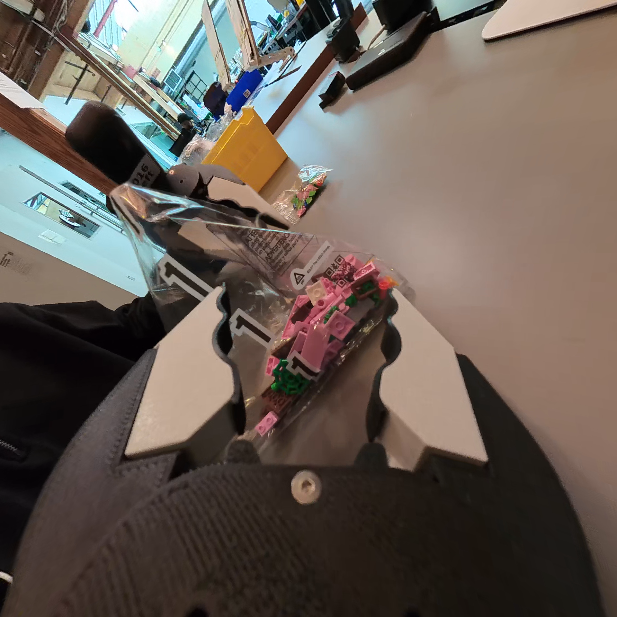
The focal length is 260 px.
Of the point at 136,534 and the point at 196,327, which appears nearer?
the point at 136,534

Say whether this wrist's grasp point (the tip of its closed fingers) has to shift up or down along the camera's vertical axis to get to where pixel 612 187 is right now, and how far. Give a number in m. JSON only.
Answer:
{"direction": "up", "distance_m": 0.046}

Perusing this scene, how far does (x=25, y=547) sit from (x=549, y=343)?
0.18 meters

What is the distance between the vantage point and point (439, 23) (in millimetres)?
352

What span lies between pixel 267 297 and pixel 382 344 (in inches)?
4.08

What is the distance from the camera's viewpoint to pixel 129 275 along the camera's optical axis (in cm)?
415.0

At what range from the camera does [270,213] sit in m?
0.24

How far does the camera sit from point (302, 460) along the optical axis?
0.17m

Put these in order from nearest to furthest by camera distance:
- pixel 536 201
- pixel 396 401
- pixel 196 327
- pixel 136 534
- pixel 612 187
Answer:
1. pixel 136 534
2. pixel 396 401
3. pixel 196 327
4. pixel 612 187
5. pixel 536 201

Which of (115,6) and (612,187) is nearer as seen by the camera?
(612,187)

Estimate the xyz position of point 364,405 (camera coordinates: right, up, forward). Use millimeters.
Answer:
(35, -62, 164)

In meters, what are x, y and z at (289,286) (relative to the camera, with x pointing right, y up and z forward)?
(-0.014, 0.016, 0.192)

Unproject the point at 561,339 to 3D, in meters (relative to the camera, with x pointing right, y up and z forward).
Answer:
(0.113, -0.014, 0.116)

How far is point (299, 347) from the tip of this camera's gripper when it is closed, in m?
0.04

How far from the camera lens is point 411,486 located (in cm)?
5.0

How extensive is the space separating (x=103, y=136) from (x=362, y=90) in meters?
0.41

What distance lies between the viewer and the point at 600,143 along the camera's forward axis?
5.63 inches

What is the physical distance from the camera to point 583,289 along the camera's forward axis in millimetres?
119

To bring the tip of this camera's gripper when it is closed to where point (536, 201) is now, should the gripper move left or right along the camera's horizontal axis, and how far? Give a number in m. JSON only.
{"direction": "right", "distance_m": 0.134}

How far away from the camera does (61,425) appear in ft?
0.88

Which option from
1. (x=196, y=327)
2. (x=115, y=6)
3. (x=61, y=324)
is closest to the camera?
(x=196, y=327)

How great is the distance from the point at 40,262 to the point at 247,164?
4238mm

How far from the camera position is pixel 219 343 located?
9.5 centimetres

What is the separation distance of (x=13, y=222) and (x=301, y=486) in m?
4.95

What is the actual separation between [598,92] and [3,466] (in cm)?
52.2

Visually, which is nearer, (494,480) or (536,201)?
(494,480)

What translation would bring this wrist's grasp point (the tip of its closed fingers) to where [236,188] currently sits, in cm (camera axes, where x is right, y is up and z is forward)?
(-7.2, 10.4, 10.4)
